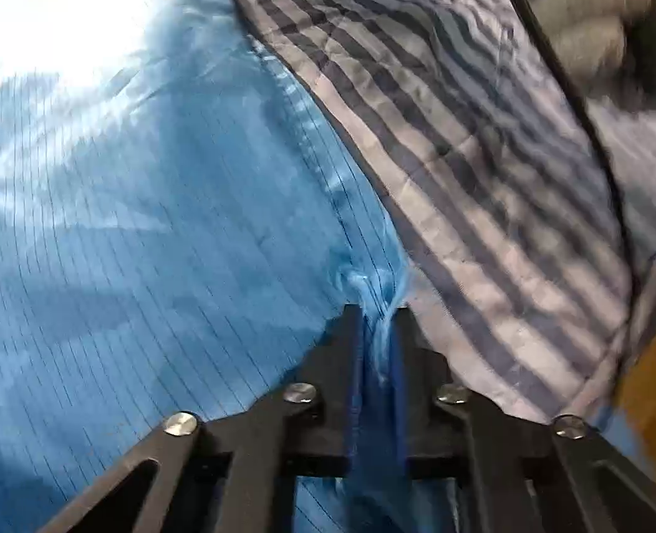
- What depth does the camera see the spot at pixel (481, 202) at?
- 14.0 centimetres
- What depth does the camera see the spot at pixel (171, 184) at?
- 12.7 centimetres
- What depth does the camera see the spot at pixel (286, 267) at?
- 12.2 centimetres
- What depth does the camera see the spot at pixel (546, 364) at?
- 11.6 centimetres
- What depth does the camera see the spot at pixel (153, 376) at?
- 10.4 centimetres
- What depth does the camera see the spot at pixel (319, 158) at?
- 13.7 centimetres
